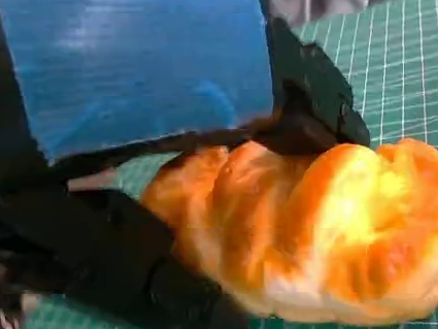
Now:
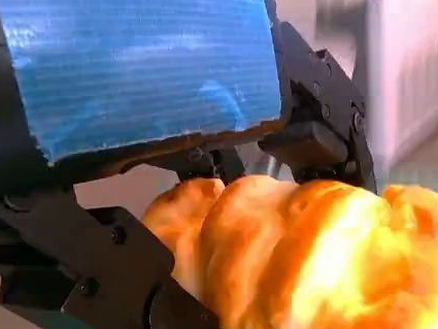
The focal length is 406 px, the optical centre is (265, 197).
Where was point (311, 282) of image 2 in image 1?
moved
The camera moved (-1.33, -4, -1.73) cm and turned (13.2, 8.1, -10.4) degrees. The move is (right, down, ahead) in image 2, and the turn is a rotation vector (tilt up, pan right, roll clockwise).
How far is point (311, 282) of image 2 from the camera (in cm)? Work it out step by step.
Same point in image 1: it moved, so can't triangulate
Estimated depth ~ 9.6 cm
